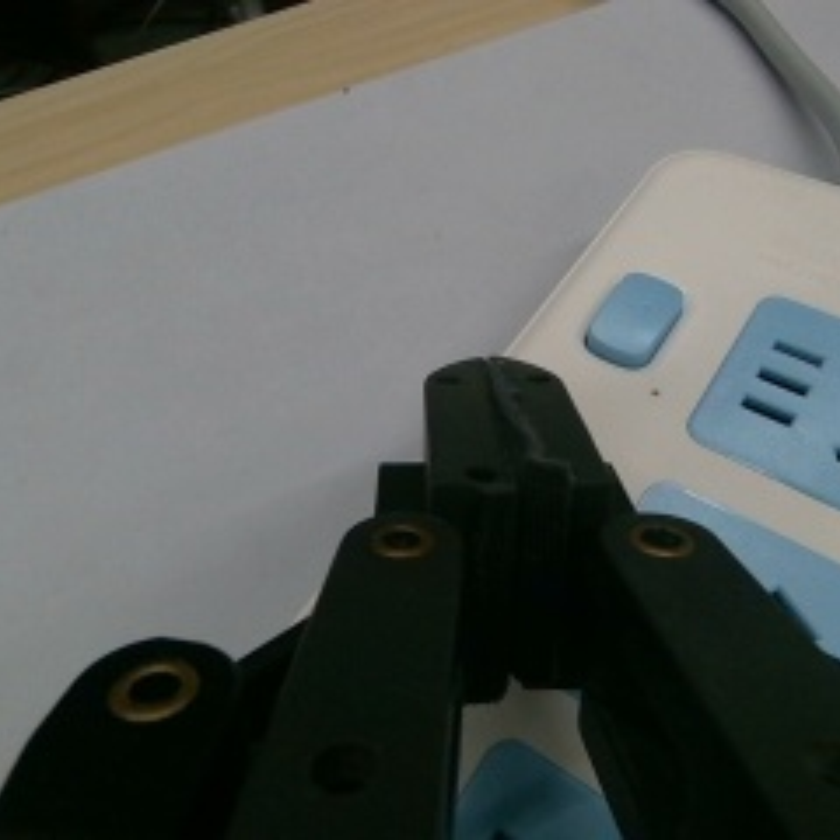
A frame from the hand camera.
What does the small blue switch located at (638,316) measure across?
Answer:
11 millimeters
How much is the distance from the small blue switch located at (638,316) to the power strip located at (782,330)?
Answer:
23 millimeters
